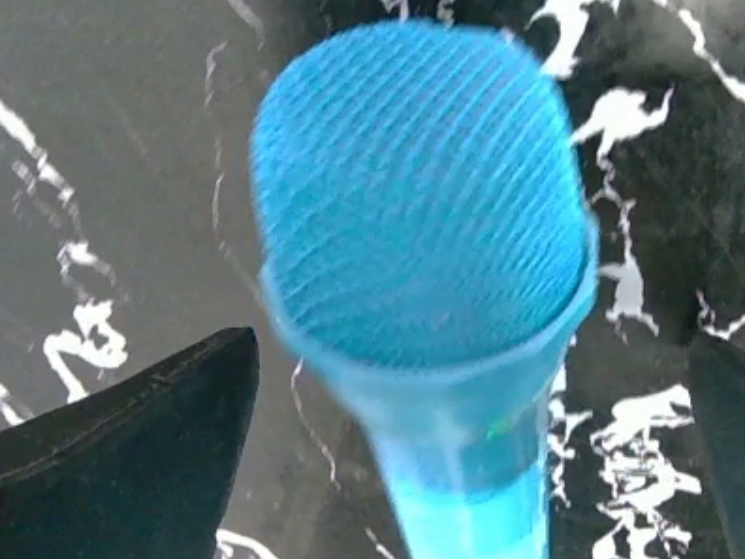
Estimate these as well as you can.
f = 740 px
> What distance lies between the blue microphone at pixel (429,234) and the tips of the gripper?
6.5 cm
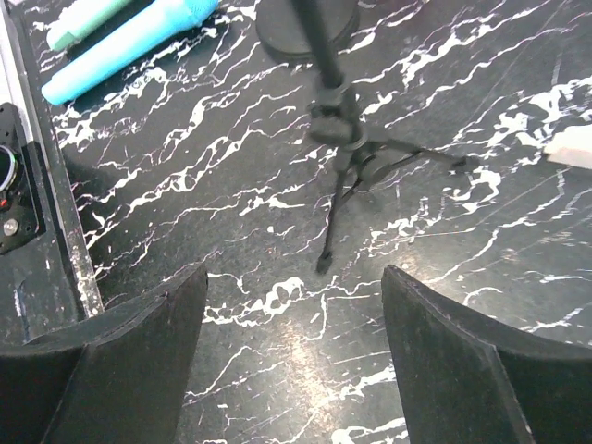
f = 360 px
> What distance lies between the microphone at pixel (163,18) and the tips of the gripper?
37.6 cm
